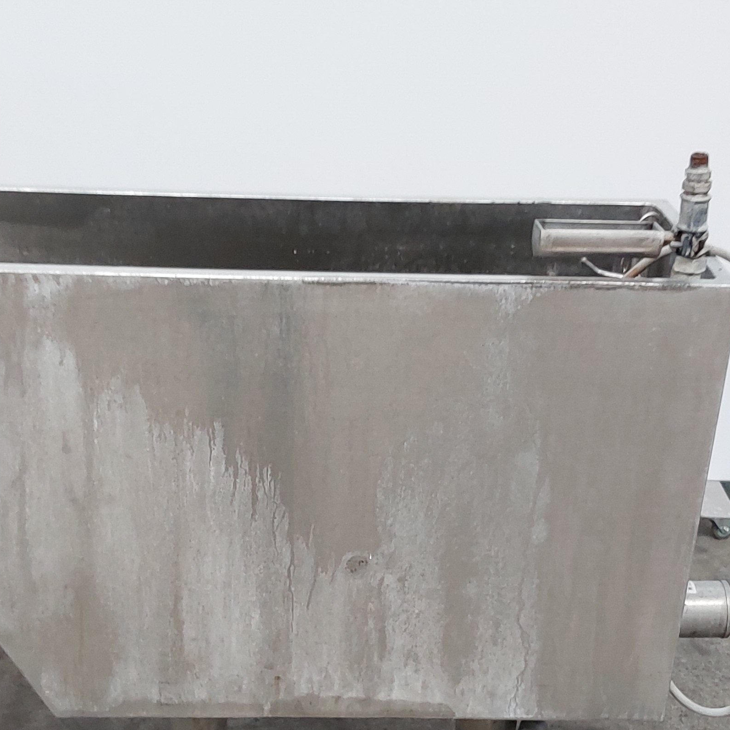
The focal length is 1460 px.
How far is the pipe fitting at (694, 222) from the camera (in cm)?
168.9
